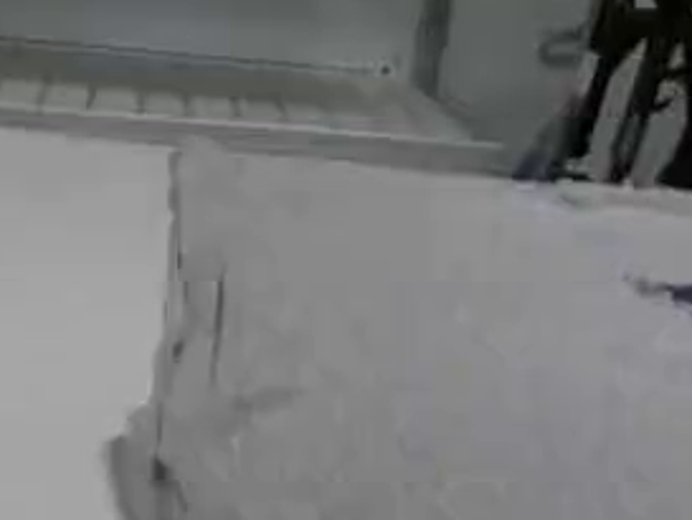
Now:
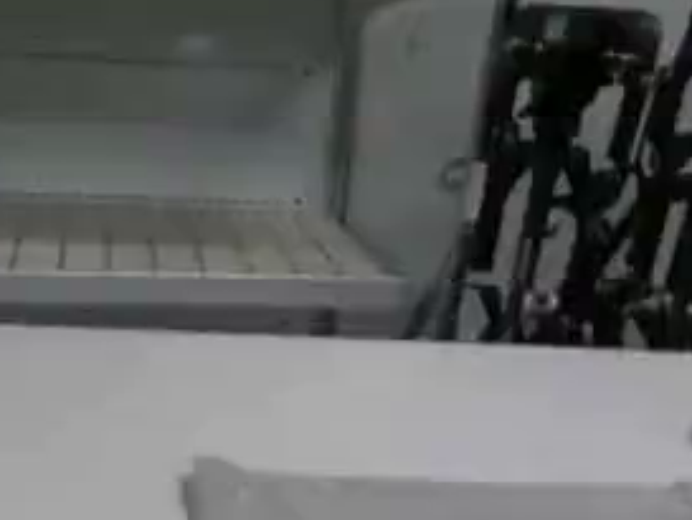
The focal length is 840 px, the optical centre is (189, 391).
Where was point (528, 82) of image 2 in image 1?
out of view
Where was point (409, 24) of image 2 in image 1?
out of view
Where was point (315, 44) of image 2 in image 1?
out of view
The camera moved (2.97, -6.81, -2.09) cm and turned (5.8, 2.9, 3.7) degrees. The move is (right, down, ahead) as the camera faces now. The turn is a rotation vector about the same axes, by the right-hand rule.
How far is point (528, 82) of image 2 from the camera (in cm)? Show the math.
Match in image 1: out of view, so can't triangulate
Depth ≈ 118.1 cm
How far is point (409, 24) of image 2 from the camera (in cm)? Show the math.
Match in image 1: out of view, so can't triangulate
Depth ≈ 104.7 cm
